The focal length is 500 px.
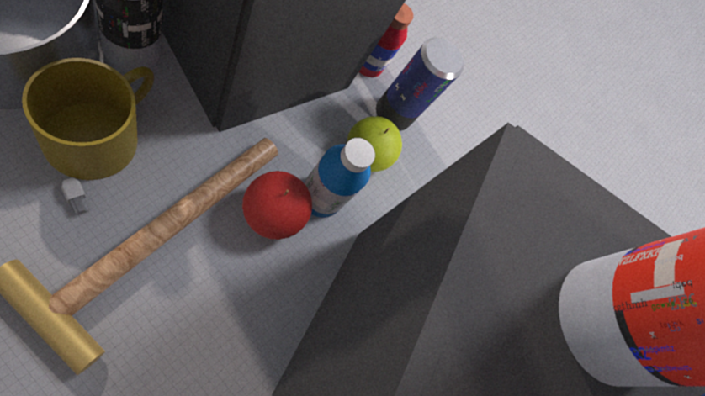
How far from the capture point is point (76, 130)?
503 mm

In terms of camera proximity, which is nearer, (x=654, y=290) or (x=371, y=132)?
(x=654, y=290)

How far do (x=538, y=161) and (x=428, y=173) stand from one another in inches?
12.28

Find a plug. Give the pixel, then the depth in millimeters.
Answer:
[75,195], 475 millimeters

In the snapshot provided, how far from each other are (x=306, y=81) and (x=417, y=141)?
0.583 ft

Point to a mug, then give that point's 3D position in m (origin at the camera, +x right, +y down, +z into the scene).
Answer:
(85,115), at (-0.271, -0.084, 0.511)

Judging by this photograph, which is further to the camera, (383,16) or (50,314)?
(383,16)

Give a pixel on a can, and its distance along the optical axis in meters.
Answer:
(421, 82), 0.549 meters

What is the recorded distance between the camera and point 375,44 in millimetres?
557

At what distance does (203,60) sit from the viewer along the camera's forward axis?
501 mm

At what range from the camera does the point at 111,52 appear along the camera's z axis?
52.6 centimetres

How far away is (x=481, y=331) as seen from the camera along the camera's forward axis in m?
0.274

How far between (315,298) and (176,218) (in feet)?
0.545

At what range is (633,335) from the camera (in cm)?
25.1

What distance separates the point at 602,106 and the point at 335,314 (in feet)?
2.029

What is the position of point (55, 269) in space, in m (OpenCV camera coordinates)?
(-0.270, 0.065, 0.460)

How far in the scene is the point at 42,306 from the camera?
1.391 ft

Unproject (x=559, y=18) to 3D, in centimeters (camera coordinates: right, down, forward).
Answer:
(35.7, -31.1, 85.2)

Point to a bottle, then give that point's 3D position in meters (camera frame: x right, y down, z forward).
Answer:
[339, 176], at (-0.013, -0.020, 0.484)

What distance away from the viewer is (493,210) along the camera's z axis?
0.305 metres
